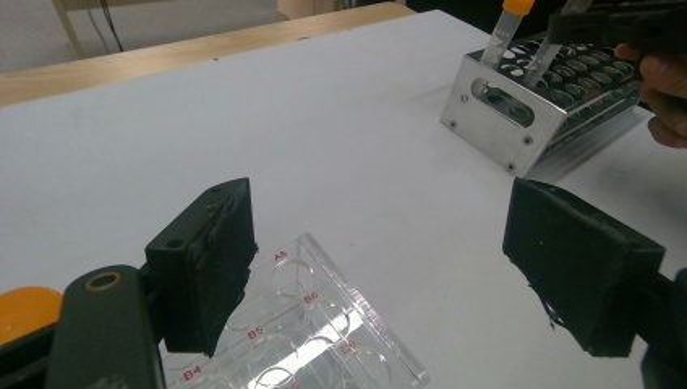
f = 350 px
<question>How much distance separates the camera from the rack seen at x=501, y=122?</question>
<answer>309 mm</answer>
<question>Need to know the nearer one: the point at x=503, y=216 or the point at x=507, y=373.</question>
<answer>the point at x=507, y=373</answer>
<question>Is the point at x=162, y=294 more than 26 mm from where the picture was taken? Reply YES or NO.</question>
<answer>YES</answer>
